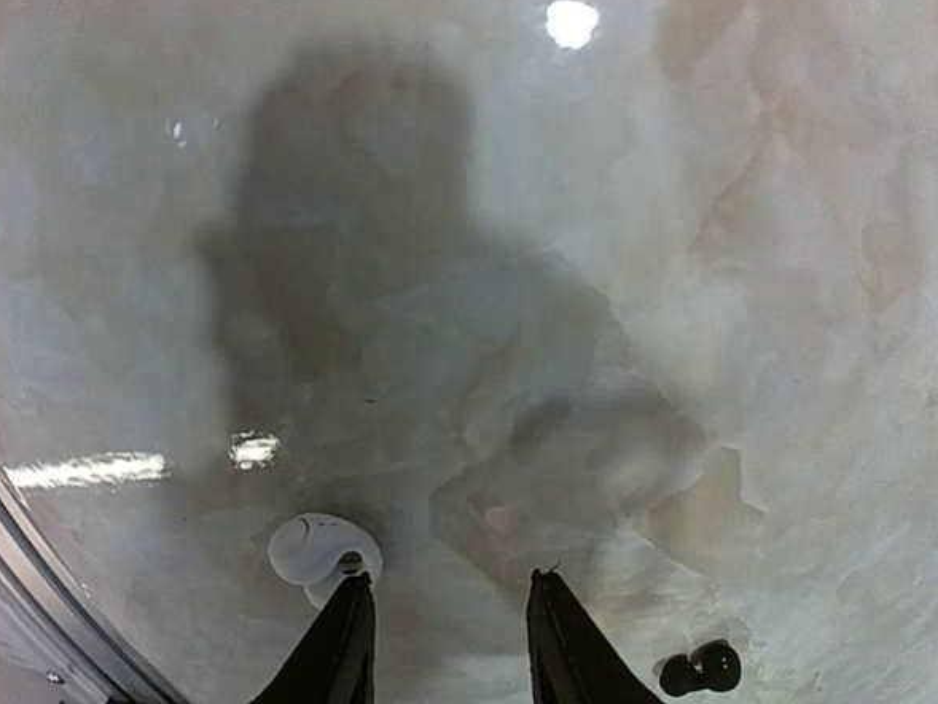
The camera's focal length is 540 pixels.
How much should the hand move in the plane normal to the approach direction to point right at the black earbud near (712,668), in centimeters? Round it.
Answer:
The gripper should go 8 centimeters to the right and 7 centimeters down.
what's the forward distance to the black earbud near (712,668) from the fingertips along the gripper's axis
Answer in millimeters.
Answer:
10 millimeters or so.
